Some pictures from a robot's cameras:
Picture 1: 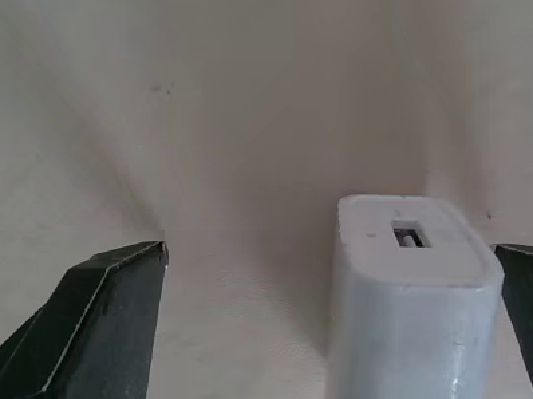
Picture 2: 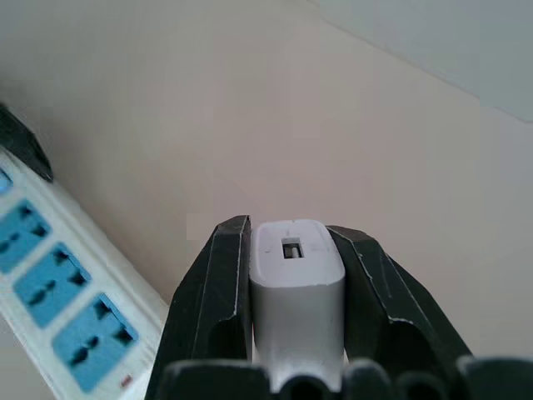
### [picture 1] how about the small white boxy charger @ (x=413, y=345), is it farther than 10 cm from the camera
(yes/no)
no

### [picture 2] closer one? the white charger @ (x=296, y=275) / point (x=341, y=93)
white charger @ (x=296, y=275)

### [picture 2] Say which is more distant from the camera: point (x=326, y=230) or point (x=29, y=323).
point (x=29, y=323)

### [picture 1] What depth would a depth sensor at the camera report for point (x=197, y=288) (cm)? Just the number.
11.7

